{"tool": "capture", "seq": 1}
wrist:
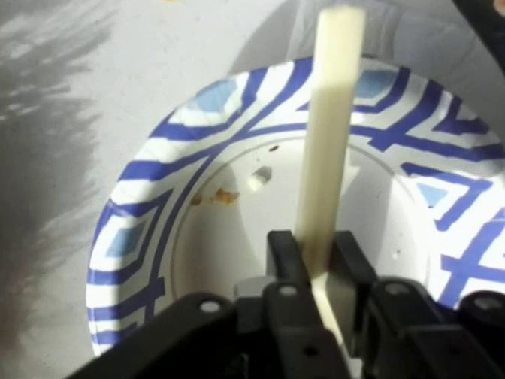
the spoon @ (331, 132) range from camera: 147 mm
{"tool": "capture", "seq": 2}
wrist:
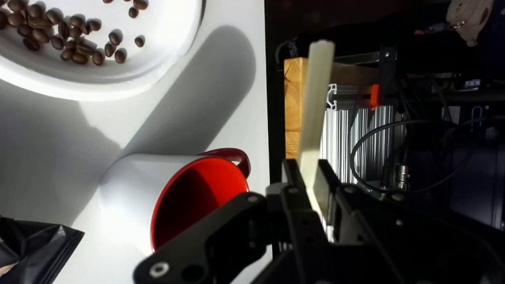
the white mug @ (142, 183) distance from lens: 208 mm
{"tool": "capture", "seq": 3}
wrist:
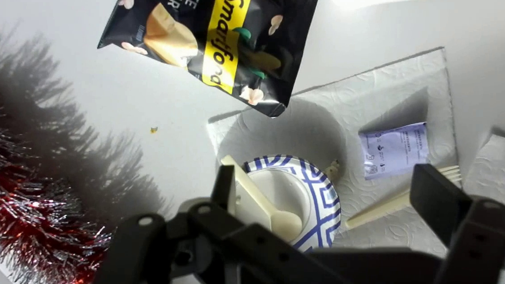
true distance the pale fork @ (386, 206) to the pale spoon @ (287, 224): 125 mm
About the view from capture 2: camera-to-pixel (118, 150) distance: 263 mm
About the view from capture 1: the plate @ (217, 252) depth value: 206 mm
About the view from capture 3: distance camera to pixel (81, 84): 314 mm
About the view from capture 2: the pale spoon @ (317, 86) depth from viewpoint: 144 mm
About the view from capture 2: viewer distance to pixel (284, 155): 445 mm
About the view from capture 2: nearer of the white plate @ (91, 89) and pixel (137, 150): The white plate @ (91, 89)
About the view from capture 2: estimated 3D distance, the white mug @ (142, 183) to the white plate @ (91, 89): 85 mm
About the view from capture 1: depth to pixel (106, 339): 168 mm
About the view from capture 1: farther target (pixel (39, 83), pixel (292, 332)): Pixel (39, 83)
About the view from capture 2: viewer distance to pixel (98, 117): 249 mm
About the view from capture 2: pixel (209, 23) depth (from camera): 331 mm
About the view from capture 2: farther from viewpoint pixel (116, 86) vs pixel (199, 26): Pixel (199, 26)
